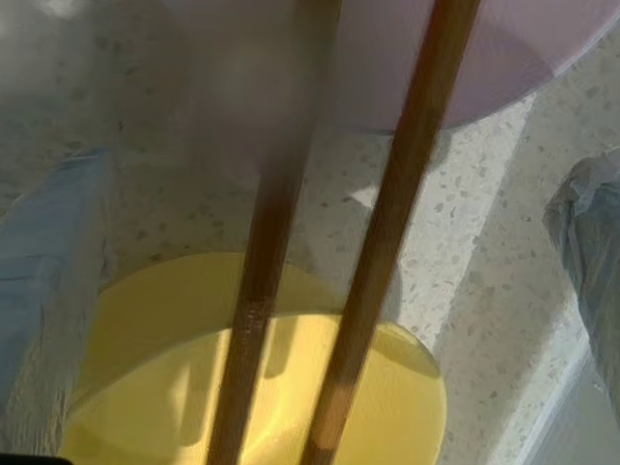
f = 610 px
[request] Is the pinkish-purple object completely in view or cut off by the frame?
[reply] It is cut off by the top edge of the frame.
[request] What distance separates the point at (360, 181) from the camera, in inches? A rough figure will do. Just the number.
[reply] 7
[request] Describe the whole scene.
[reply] Two brown sticks, like chopsticks, reach down the middle of the view over a yellow dish on a pale speckled surface. Part of a pinkish-purple round object shows at the top, and bluish-grey, wrinkled material is visible at the left and right sides. Bright light and shadows fall across the surface.
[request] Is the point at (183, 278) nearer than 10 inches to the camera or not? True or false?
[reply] true
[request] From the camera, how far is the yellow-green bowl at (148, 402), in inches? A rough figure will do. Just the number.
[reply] 7
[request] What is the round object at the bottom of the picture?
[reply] A yellow bowl or dish
